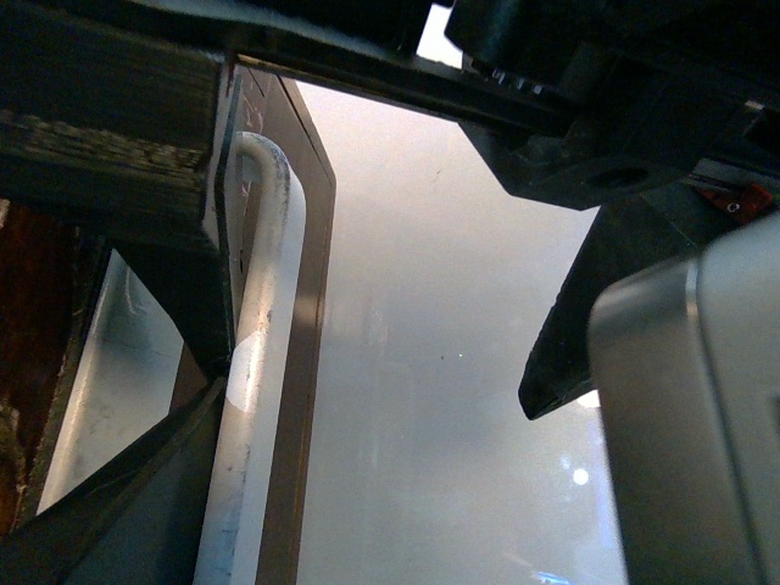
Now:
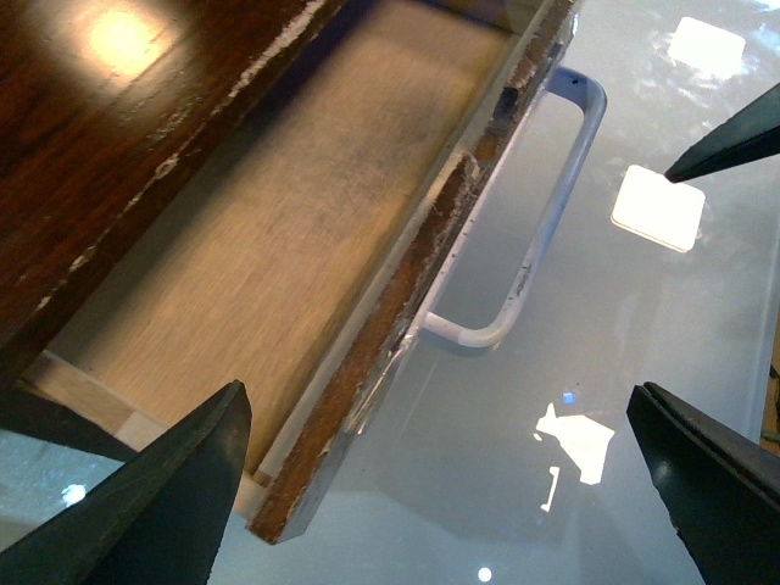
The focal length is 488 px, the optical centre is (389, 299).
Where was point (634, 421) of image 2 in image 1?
on the gripper
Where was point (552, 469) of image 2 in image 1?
out of view
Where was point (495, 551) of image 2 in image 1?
out of view
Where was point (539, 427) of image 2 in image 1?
out of view
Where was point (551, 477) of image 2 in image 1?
out of view
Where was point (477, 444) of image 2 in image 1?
out of view
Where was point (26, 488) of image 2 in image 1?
out of view
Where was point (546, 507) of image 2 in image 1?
out of view
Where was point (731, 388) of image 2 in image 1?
out of view
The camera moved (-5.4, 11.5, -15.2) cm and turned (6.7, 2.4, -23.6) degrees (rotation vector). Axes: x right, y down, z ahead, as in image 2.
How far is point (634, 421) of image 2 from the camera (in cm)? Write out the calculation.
In image 1: it moves with the camera, so can't triangulate
Depth by eye ≈ 10.2 cm
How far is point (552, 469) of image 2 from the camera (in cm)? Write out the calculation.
In image 1: out of view, so can't triangulate
Depth by eye ≈ 32.8 cm
